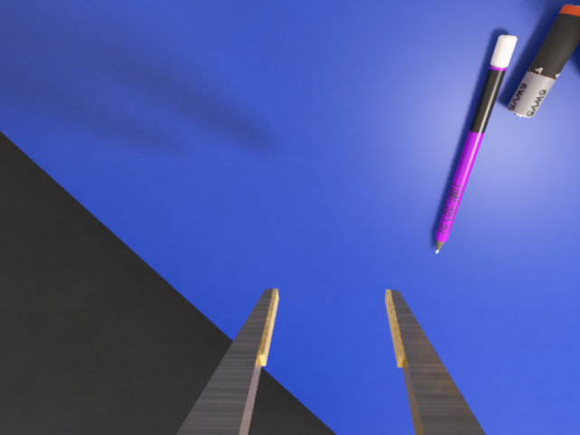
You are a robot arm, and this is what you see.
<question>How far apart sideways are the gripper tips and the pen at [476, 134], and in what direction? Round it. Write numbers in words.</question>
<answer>Right: three inches.</answer>
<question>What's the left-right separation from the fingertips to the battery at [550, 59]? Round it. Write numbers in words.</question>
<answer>Right: four inches.</answer>
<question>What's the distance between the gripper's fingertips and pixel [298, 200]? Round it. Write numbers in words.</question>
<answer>Four inches.</answer>
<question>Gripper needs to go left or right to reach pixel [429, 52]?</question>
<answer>Right.</answer>
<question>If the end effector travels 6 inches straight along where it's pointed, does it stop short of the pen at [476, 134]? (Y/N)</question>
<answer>N.</answer>
